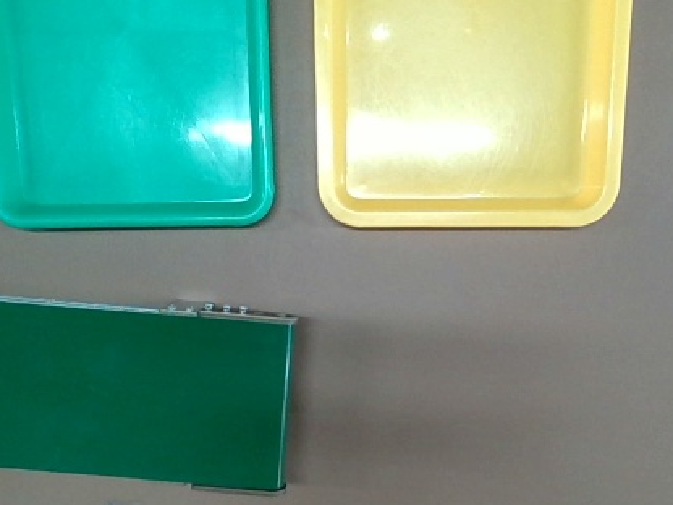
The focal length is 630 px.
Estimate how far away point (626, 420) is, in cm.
61.3
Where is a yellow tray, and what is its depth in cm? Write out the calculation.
Pixel: (473, 60)
Edge pixels: (317, 84), (625, 84)
Size in pixels = 625 − 317 = 308 px
Real size ≈ 26.3 cm
Distance = focal length × real size ÷ size in pixels = 630 × 26.3 ÷ 308 = 53.8 cm
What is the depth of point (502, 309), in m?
0.59
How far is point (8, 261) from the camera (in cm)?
58.0
